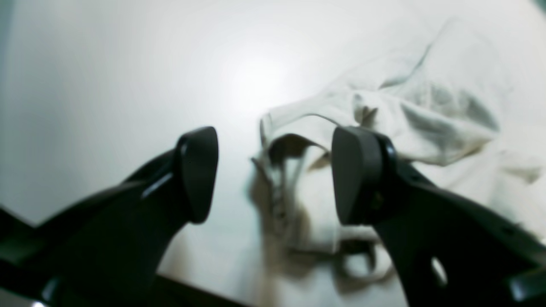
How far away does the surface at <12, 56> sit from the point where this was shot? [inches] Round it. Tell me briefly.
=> The surface at <12, 56> appears at a camera distance of 7 inches.
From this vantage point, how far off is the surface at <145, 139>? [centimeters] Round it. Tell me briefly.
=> The distance from the camera to the surface at <145, 139> is 19 centimeters.
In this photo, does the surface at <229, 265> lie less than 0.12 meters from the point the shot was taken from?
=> nope
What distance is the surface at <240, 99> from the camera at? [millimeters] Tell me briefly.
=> The surface at <240, 99> sits 216 millimeters from the camera.
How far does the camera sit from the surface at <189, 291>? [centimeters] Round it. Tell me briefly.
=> From where the picture was taken, the surface at <189, 291> is about 17 centimeters away.
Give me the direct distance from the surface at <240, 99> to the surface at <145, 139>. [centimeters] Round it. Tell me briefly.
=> The Euclidean distance from the surface at <240, 99> to the surface at <145, 139> measures 9 centimeters.
